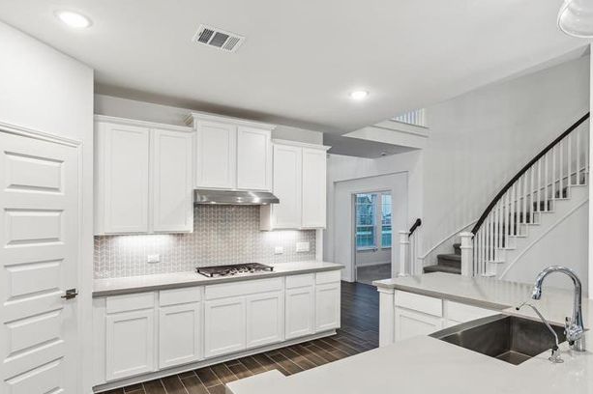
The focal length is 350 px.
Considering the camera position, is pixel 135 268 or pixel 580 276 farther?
pixel 580 276

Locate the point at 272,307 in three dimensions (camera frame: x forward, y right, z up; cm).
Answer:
(376, -26, -123)

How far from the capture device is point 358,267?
351 inches

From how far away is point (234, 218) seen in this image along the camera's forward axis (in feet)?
13.7

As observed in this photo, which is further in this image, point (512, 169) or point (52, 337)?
point (512, 169)

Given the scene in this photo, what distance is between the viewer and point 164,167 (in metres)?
3.45

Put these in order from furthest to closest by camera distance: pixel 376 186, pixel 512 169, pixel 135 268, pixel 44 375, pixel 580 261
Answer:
1. pixel 376 186
2. pixel 512 169
3. pixel 580 261
4. pixel 135 268
5. pixel 44 375

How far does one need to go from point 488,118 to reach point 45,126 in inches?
264

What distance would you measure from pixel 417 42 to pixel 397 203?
462cm

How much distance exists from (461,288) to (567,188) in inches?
130

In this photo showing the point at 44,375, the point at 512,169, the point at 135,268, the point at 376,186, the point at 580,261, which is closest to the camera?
the point at 44,375

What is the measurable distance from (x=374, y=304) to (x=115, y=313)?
423 centimetres

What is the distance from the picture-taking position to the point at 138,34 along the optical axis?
2.44 meters

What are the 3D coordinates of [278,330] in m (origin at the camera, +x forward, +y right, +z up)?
(3.78, -0.20, -1.50)

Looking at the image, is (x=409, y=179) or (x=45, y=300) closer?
(x=45, y=300)

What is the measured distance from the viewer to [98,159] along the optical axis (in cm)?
312

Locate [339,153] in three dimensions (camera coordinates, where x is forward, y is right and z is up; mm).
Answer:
(6439, 786, 768)

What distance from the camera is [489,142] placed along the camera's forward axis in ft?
21.3

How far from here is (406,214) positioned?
6534 millimetres

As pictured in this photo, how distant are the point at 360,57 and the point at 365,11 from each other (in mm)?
616

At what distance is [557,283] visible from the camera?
4559 millimetres

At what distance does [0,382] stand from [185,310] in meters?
1.37

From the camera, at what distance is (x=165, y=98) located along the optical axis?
12.0ft
